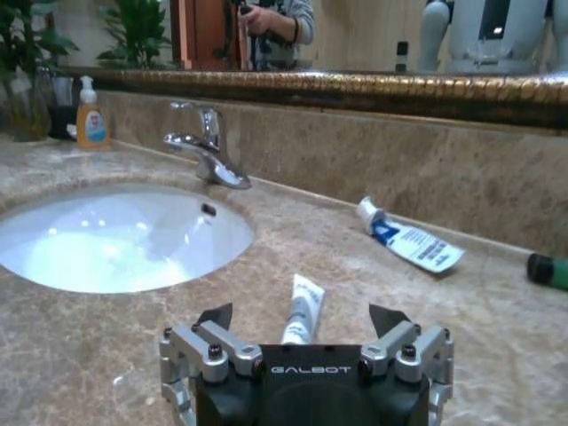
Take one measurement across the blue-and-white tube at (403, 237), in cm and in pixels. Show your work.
Real size ≈ 14.3 cm
Edges: (358, 212), (453, 265)
Size in pixels = √((453 - 358)² + (265 - 212)²) = 109 px
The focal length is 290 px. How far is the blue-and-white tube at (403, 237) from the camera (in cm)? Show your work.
Depth = focal length · real size / size in pixels = 290 · 14.3 / 109 = 38.0 cm
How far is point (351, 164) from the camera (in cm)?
54.0
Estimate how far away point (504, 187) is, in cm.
41.6
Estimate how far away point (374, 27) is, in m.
2.501
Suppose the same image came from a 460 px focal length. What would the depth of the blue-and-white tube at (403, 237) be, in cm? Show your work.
Depth = focal length · real size / size in pixels = 460 · 14.3 / 109 = 60.3 cm
